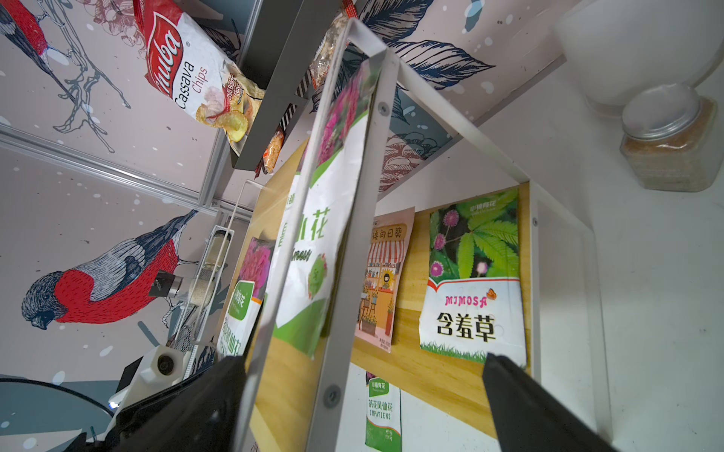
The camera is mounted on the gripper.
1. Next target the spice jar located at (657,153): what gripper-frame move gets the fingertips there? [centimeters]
25.6cm to the right, 4.0cm up and 16.4cm forward
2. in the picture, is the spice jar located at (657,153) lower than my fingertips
no
